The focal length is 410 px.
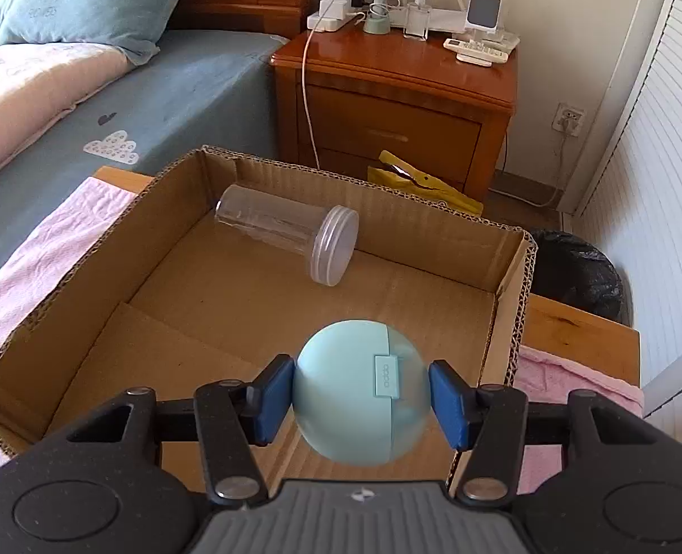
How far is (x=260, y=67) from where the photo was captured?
2.512ft

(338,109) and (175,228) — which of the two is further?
(338,109)

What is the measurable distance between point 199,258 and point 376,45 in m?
0.694

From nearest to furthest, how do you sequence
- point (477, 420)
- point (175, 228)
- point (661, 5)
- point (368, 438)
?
point (477, 420) → point (368, 438) → point (175, 228) → point (661, 5)

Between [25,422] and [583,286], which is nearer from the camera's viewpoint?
[25,422]

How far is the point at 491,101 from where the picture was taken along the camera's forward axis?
66.3 centimetres

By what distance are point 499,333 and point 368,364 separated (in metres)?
0.139

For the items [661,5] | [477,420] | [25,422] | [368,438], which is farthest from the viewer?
[661,5]

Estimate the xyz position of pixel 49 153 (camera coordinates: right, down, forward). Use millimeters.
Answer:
(-505, -208, 574)

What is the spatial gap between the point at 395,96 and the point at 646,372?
66.2 cm

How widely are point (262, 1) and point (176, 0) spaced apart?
20.9cm

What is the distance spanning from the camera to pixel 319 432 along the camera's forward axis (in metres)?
0.131

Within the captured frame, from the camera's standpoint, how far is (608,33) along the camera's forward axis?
76.3 cm

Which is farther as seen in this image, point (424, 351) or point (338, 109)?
point (338, 109)

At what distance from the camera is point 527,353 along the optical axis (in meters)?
0.272

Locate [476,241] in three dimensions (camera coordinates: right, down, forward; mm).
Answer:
(89, -23, 265)

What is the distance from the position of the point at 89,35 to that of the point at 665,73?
128.9cm

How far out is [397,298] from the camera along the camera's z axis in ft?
0.946

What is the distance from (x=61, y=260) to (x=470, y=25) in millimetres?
826

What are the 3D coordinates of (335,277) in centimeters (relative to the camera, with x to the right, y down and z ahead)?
(-0.4, 0.0, 27.6)

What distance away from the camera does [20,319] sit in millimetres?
280

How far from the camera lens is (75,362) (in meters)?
0.236

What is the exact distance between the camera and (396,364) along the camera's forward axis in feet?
0.447
